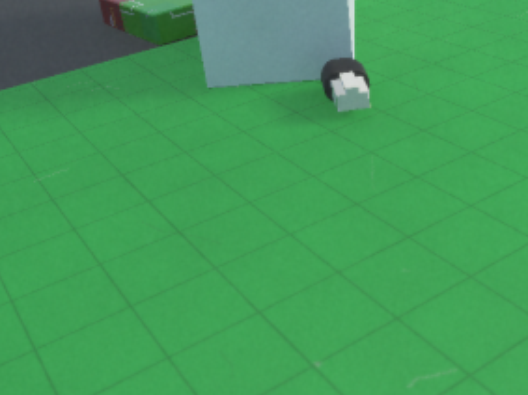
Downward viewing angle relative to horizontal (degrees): 30
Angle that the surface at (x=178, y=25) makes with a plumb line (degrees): 0
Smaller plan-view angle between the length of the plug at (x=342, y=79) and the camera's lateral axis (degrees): 88
